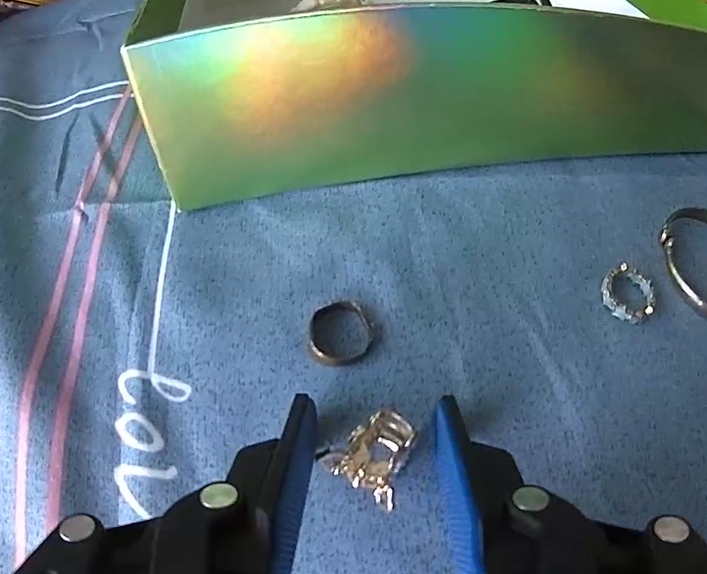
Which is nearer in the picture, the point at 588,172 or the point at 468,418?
the point at 468,418

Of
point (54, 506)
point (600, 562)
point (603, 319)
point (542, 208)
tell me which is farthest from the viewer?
point (542, 208)

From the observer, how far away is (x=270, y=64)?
0.428ft

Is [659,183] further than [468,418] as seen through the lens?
Yes

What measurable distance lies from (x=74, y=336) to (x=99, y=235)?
4.6 cm

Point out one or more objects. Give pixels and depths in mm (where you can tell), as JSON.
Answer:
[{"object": "green box", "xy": [434, 107], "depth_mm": 157}, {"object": "sparkly ring", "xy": [629, 293]}, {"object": "dark ring", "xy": [343, 333]}]

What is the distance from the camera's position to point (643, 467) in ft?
0.383

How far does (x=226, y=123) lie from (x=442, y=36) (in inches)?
2.93

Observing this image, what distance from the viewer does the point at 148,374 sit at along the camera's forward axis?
0.138 meters

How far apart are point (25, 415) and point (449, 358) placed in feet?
0.463

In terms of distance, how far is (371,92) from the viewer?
146mm

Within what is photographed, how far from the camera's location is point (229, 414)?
131 millimetres

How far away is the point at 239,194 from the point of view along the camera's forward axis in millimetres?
174

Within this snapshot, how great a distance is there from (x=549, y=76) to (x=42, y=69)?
12.93 inches

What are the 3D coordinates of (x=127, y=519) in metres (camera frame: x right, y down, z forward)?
(-0.064, 0.065, 0.111)

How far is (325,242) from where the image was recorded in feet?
0.543

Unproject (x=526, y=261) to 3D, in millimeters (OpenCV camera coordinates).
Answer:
(61, -9, 161)

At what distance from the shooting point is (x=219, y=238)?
0.170m
